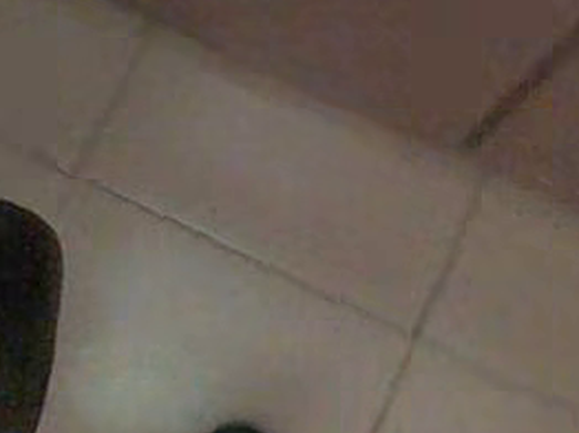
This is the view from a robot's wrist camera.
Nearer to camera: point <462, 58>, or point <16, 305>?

point <16, 305>

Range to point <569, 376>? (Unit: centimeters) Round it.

67

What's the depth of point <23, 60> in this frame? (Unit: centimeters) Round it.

69

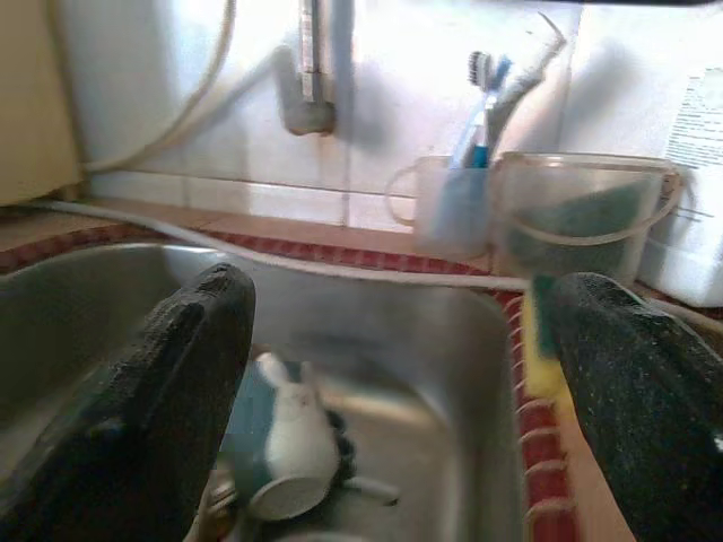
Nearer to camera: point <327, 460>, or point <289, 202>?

point <327, 460>

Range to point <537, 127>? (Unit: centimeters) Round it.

39

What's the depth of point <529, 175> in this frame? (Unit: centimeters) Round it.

31

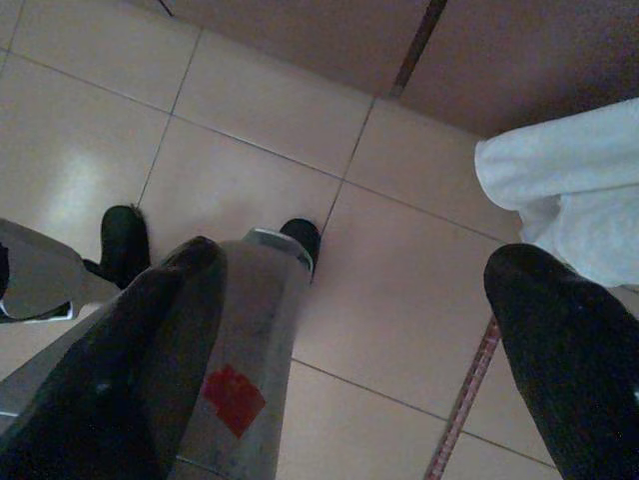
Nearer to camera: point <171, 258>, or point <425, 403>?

point <171, 258>

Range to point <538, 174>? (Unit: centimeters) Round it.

32

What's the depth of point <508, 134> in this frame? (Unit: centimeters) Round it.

35

